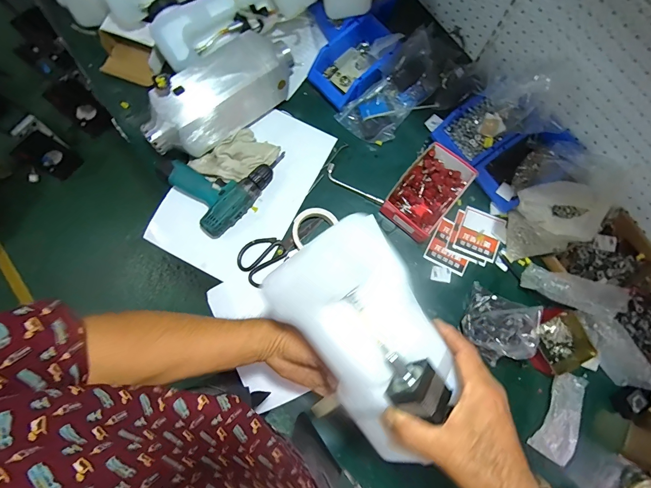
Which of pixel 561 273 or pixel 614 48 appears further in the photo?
pixel 561 273

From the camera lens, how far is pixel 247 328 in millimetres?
442

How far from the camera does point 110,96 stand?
0.809 metres

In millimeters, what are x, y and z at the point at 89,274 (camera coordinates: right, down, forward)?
(-992, 129, 1429)

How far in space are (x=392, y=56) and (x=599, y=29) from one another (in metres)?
0.352

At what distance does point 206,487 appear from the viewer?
0.266 m

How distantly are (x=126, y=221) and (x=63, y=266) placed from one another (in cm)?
32.2

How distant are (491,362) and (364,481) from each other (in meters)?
0.337

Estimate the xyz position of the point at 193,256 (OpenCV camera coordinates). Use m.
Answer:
(-0.282, 0.027, 0.727)

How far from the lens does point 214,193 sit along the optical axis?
0.711 meters

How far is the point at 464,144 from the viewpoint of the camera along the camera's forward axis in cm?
72.6

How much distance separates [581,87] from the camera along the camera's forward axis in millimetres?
609

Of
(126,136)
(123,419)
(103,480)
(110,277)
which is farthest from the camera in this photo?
(110,277)

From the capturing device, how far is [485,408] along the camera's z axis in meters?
0.308

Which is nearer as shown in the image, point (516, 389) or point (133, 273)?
point (516, 389)

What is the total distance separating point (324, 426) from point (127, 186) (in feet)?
4.208

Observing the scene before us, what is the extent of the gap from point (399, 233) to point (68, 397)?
612 millimetres

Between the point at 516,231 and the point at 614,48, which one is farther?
the point at 516,231

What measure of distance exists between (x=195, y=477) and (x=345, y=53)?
32.12 inches

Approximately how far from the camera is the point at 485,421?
0.304 m

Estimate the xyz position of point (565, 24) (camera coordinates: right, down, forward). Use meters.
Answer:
(0.401, -0.368, 0.567)

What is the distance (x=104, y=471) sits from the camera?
8.80 inches

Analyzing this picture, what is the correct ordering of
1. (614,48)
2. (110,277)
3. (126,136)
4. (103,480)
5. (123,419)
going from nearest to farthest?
(103,480)
(123,419)
(614,48)
(126,136)
(110,277)
